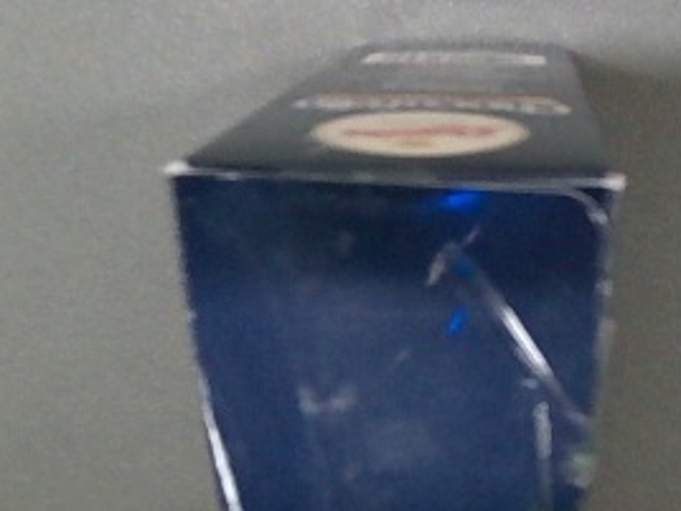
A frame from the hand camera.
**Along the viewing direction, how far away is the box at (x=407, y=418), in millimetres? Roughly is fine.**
Around 95 mm.

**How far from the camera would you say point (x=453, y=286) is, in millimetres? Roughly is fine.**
Around 89 mm.

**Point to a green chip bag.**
Not in view.

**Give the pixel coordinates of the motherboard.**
Not in view.

